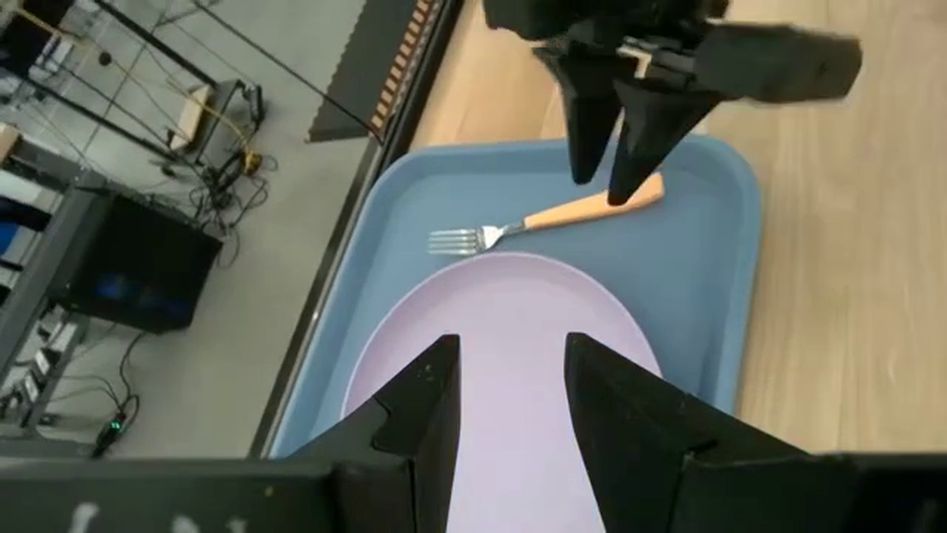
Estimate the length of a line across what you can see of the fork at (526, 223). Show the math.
Actual size ≈ 21.9 cm
Endpoints: (428, 249), (664, 188)
Size in pixels = √((664 − 428)² + (249 − 188)²) = 244 px
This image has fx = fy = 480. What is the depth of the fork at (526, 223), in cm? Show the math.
Depth = focal length × actual size ÷ size in pixels = 480 × 21.9 ÷ 244 = 43.1 cm
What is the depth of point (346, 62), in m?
2.284
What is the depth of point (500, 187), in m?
0.447
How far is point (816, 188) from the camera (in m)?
0.311
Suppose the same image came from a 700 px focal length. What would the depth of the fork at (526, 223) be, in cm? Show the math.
Depth = focal length × actual size ÷ size in pixels = 700 × 21.9 ÷ 244 = 62.8 cm
